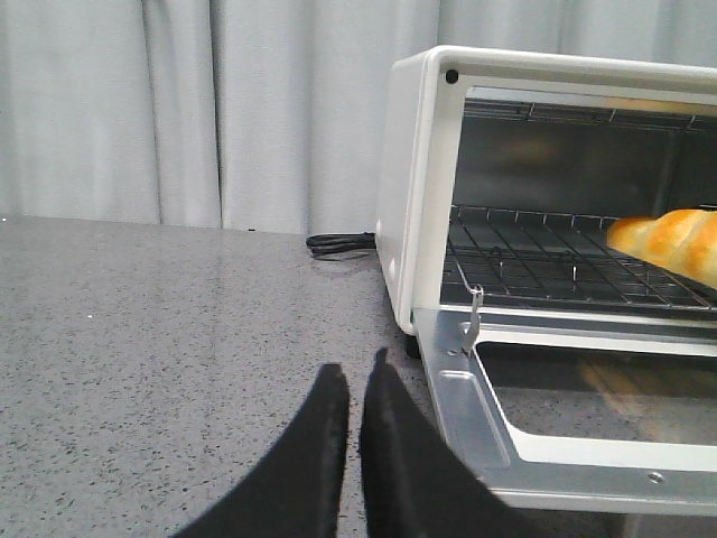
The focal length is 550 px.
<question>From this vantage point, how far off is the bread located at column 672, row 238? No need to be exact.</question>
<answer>It's roughly 35 centimeters from the lens.</answer>
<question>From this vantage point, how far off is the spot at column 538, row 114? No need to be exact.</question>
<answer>It's roughly 39 centimeters from the lens.</answer>
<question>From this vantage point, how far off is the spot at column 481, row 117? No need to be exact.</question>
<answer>It's roughly 45 centimeters from the lens.</answer>
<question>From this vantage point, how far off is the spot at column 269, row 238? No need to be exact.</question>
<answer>It's roughly 65 centimeters from the lens.</answer>
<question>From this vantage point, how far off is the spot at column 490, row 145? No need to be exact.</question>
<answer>It's roughly 52 centimeters from the lens.</answer>
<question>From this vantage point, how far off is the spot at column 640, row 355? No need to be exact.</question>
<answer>It's roughly 35 centimeters from the lens.</answer>
